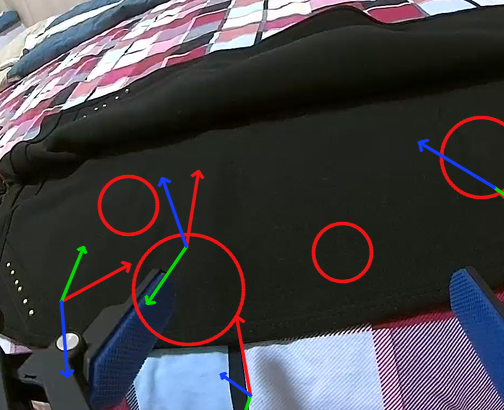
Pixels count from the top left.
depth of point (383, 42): 0.21 metres
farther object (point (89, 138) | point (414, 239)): Point (89, 138)
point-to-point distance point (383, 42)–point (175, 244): 0.20 metres
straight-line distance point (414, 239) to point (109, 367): 0.14 metres
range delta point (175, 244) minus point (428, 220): 0.05 metres
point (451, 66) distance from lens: 0.20 metres
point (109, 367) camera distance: 0.07 metres
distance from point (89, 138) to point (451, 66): 0.32 metres
